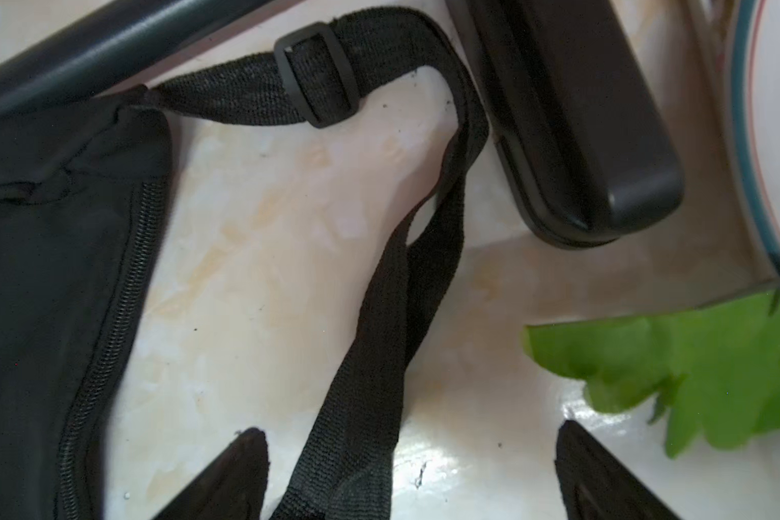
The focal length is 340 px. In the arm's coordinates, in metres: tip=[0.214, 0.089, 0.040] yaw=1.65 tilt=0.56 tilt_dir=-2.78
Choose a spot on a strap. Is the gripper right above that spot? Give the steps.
Strap: pixel (335, 504)
Spot straight below the gripper: (430, 401)
Error right in the image ≈ -0.035 m
Error up in the image ≈ -0.034 m
Image right, in the arm's axes = (cos(yaw), sin(yaw)) = (cos(1.65), sin(1.65)) = (-0.079, 0.997)
Image up, in the arm's axes = (-sin(yaw), cos(yaw)) = (-0.997, -0.079)
Move = error right * image right + error up * image up = -0.035 * (-0.079, 0.997) + (-0.034) * (-0.997, -0.079) = (0.037, -0.032) m
New position = tip + move = (0.214, 0.089) + (0.037, -0.032) = (0.251, 0.057) m
Length of the move = sqrt(0.037^2 + (-0.032)^2) = 0.049 m
Lined up (within 0.02 m)? 0.049 >= 0.02, so no
